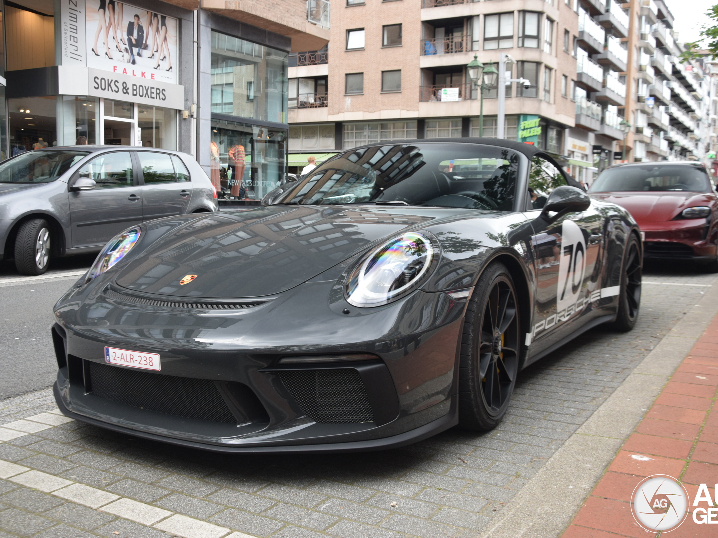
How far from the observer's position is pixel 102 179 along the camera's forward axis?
906 cm

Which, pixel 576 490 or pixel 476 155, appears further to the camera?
pixel 476 155

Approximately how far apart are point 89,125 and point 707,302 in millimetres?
14218

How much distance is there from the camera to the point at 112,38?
17.0m

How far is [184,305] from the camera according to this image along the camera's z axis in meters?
2.58

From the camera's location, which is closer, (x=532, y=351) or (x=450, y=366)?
(x=450, y=366)

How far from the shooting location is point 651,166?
32.5ft

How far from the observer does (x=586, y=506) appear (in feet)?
7.37

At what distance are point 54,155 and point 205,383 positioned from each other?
7.58 meters

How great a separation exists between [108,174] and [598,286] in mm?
6721

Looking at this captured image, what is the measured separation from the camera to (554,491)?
237 cm

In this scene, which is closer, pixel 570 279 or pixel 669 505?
pixel 669 505

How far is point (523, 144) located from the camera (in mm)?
4101

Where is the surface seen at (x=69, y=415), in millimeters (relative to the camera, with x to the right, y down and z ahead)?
(-1087, 551, 2698)

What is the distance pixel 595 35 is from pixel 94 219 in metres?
46.6

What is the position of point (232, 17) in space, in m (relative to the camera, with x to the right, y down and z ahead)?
(-3.56, -7.09, 20.16)

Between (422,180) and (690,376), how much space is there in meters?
1.78

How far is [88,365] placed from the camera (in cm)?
268

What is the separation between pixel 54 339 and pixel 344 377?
133 centimetres

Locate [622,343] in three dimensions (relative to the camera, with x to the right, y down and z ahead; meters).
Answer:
(1.84, 0.52, 4.92)

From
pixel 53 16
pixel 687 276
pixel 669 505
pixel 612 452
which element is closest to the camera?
pixel 669 505

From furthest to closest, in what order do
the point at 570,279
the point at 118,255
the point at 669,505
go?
the point at 570,279, the point at 118,255, the point at 669,505

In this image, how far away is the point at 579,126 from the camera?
4635cm
